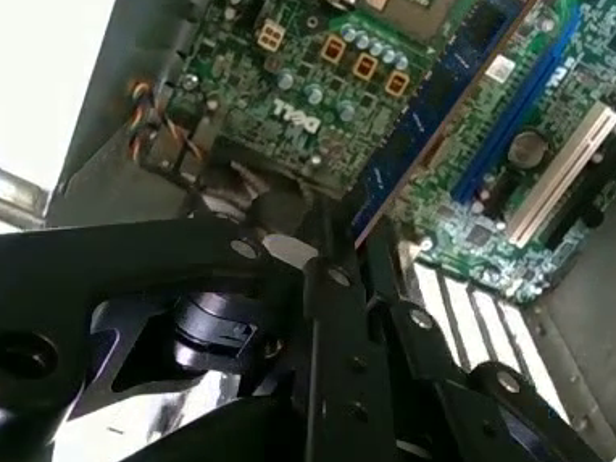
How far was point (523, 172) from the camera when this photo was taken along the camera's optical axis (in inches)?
13.79

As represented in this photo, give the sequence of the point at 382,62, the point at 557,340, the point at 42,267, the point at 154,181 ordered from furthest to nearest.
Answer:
the point at 557,340 → the point at 382,62 → the point at 154,181 → the point at 42,267

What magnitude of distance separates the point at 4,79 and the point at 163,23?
100mm

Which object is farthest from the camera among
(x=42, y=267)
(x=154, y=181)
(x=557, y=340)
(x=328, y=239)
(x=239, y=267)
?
(x=557, y=340)

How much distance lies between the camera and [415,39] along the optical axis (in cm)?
32.0

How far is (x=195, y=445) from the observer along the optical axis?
7.4 centimetres

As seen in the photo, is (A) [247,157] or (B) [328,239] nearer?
(B) [328,239]

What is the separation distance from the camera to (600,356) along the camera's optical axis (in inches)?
12.60

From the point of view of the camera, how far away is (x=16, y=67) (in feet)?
0.632

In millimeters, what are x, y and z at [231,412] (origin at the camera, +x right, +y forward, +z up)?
(-10, 82, -24)

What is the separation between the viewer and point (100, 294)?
85 millimetres

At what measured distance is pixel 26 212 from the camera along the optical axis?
210mm

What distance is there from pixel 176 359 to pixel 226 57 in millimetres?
250

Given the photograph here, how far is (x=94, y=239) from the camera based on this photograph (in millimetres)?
94

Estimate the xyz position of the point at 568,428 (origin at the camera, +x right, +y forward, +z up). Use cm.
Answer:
(4.5, 10.7, -3.4)

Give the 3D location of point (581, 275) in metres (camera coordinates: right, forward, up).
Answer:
(0.156, 0.361, -0.026)

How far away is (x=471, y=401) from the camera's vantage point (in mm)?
94

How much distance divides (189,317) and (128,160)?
0.629 feet

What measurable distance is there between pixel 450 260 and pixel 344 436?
314mm

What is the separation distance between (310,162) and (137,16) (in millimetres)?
148

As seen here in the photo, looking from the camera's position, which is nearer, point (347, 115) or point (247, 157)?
point (247, 157)
